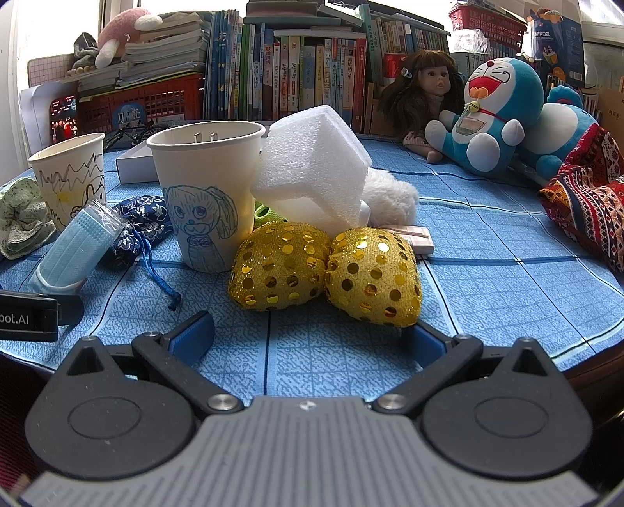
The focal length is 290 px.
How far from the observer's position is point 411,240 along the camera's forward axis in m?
0.21

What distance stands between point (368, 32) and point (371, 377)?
695 millimetres

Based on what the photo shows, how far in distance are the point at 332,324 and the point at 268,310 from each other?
37mm

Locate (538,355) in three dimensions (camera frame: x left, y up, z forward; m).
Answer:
(-0.070, -0.032, 0.064)

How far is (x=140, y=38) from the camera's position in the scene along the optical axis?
45.5 centimetres

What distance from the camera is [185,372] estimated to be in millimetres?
67

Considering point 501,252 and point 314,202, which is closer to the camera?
point 314,202

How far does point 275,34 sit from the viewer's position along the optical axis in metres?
0.52

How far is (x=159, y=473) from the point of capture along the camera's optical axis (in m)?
0.03

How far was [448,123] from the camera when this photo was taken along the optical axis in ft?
1.60

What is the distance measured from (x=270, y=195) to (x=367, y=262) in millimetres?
65

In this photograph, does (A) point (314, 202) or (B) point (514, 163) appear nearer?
(A) point (314, 202)

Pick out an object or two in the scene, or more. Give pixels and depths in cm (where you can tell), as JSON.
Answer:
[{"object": "gold sequined bow", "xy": [325, 268], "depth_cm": 16.0}, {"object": "doll", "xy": [422, 97], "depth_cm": 49.5}, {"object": "white foam block", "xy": [316, 175], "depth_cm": 14.9}, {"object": "Doraemon plush", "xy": [495, 116], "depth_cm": 37.0}, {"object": "patterned cloth", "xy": [588, 199]}]

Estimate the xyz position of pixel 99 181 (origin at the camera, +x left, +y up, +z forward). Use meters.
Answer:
(0.181, 0.058, 0.199)

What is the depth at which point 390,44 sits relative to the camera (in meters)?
0.56

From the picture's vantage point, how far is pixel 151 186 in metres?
0.31

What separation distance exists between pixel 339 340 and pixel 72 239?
0.624 ft

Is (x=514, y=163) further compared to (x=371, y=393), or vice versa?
(x=514, y=163)
